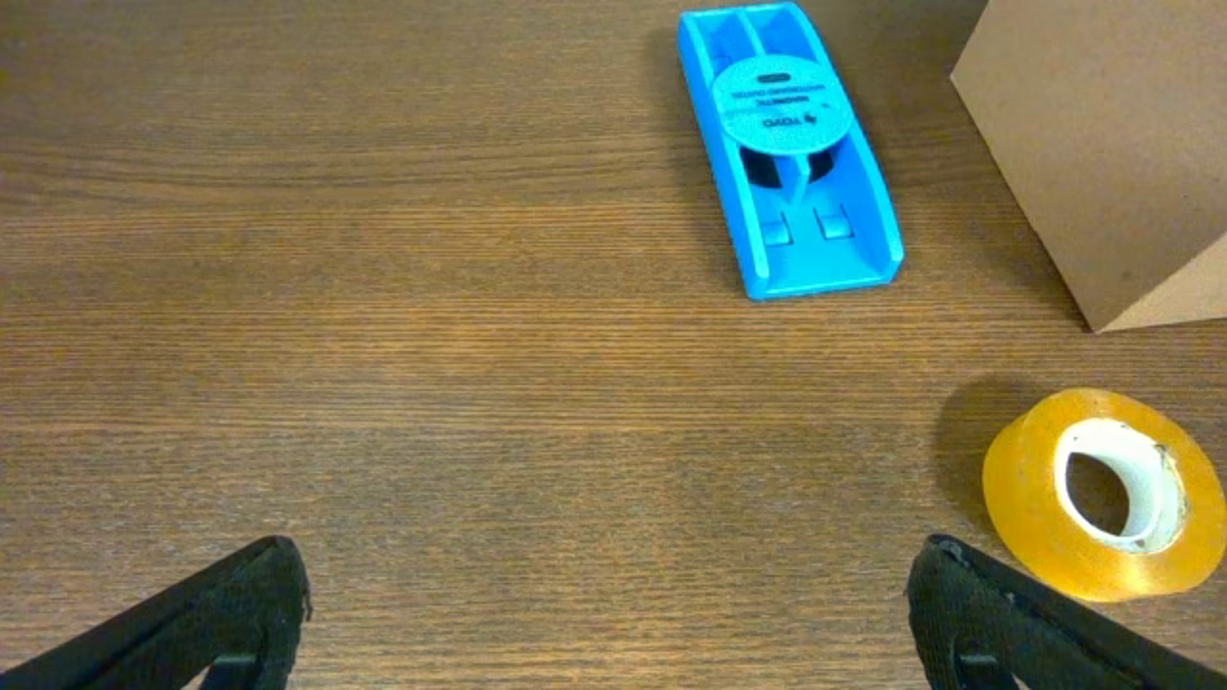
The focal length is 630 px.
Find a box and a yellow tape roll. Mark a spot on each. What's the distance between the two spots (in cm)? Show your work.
Box: pixel (1088, 77), depth ~ 19.6 cm
Yellow tape roll: pixel (1157, 558), depth ~ 15.9 cm
Gap across the image ~ 14.1 cm
Depth gap = 19.6 - 15.9 = 3.7 cm
Total distance = sqrt(gap across the image**2 + depth gap**2) = sqrt(14.1**2 + 3.7**2) = 14.6 cm
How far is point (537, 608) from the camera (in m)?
0.18
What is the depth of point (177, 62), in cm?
30.1
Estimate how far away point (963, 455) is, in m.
0.19
